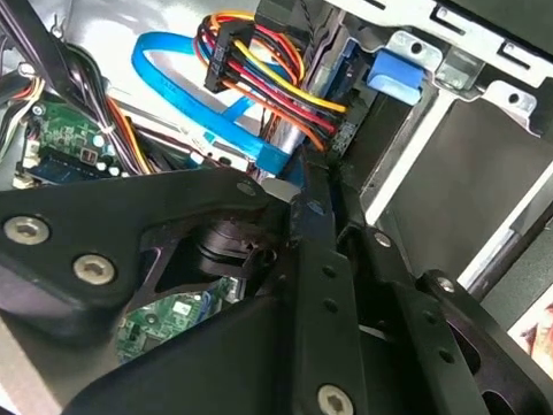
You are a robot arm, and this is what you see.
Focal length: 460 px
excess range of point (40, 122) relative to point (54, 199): 22.9 centimeters
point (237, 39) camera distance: 15.1 centimeters
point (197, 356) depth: 6.8 centimeters
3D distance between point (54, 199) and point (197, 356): 3.7 centimeters
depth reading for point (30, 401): 6.3 centimeters
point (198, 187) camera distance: 10.3 centimeters
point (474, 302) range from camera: 11.5 centimeters
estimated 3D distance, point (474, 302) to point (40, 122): 29.5 centimeters
